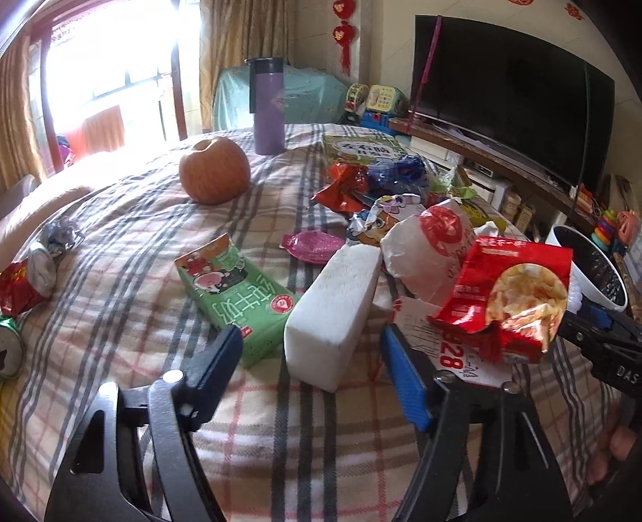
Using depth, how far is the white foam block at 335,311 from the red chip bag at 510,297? approx. 9.3 cm
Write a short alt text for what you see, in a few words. Robot grippers facing a cluttered plaid-covered bed
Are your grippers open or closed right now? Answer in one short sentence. Both of the grippers at the bottom of the view are open.
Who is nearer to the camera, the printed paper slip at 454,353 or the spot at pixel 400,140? the printed paper slip at 454,353
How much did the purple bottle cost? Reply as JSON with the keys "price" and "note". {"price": null, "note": "The photo doesn't show what the bottle cost, so I can't tell."}
